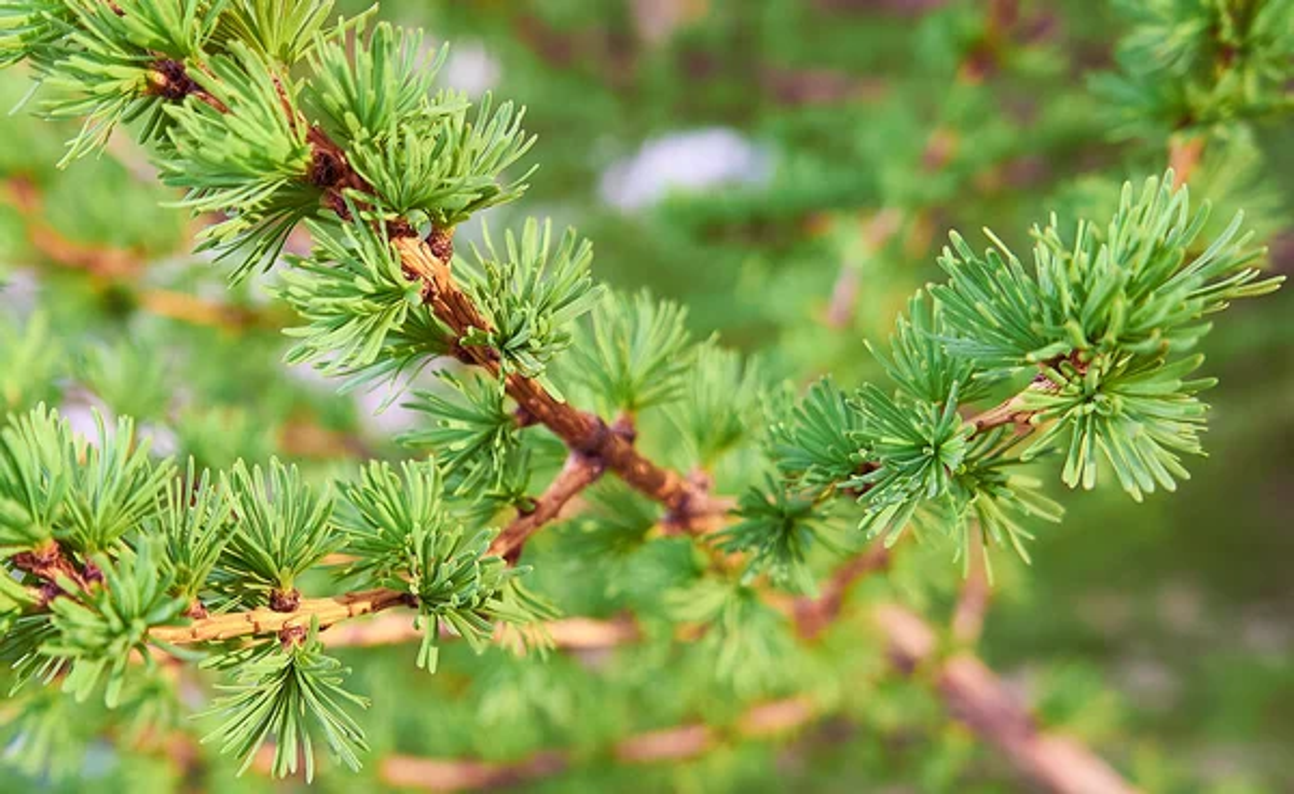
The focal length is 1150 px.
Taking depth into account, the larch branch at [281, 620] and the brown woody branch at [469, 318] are 2.9 in apart.
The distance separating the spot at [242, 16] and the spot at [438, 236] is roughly 2.3 in.
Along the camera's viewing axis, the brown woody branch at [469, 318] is 9.6 in out.
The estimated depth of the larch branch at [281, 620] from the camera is 9.3 in.
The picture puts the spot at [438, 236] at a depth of 9.5 in.
